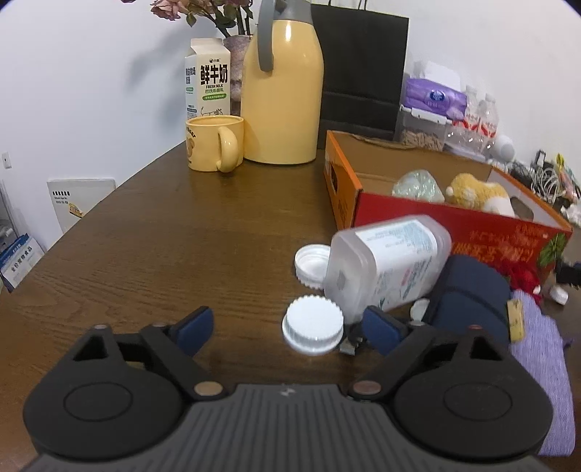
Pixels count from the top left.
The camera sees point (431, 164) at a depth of 40.3 cm.
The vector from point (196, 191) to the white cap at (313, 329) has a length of 26.6 cm.
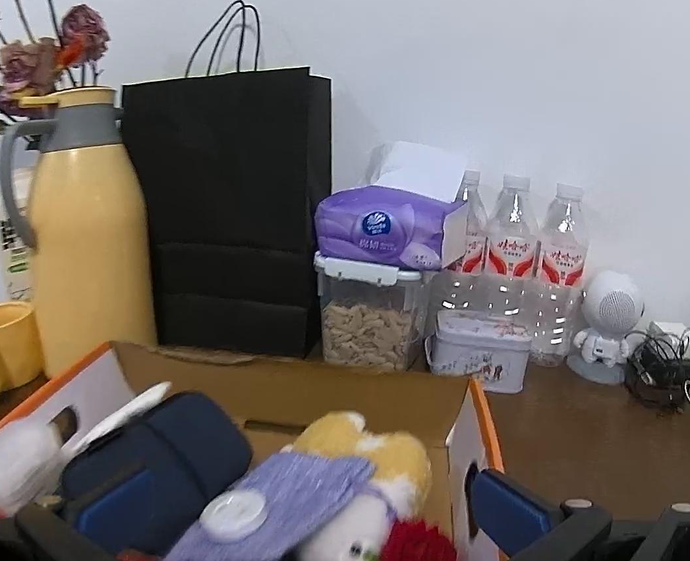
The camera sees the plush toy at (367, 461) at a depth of 28.5 cm.
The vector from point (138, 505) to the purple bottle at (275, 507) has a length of 18.1 cm.
